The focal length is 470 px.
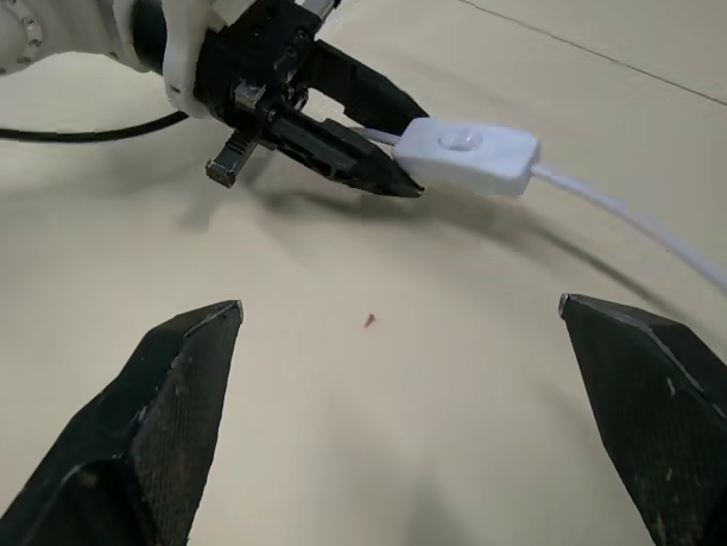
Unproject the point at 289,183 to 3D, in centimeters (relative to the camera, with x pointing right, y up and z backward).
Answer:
(-4.0, 4.8, -25.0)

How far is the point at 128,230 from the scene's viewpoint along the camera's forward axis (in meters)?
0.245

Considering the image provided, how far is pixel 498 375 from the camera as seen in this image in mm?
178

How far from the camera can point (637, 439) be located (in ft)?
0.249

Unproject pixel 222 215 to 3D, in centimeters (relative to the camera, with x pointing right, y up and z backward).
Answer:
(-7.3, 3.0, -24.3)

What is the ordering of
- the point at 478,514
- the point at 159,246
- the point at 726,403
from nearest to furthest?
the point at 726,403 → the point at 478,514 → the point at 159,246

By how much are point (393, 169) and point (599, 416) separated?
0.446 feet

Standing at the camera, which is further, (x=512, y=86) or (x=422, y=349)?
(x=512, y=86)

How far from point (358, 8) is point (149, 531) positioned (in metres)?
0.375

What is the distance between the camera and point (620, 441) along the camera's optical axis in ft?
0.264

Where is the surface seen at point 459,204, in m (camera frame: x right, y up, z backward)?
(0.046, 0.033, -0.228)

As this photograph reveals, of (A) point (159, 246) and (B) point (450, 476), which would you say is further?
(A) point (159, 246)

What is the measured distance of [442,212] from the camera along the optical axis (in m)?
0.227

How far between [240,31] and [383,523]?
0.609 ft

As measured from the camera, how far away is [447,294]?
0.202 metres

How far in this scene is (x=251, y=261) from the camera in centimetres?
22.5

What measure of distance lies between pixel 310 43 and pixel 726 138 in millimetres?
210

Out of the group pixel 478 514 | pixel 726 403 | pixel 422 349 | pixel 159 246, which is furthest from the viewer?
pixel 159 246

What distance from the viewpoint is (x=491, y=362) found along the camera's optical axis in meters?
0.182

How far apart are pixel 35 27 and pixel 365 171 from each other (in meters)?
0.148

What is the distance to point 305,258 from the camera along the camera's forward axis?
0.221 metres

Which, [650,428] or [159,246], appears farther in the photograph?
[159,246]

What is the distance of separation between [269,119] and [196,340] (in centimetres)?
13.4
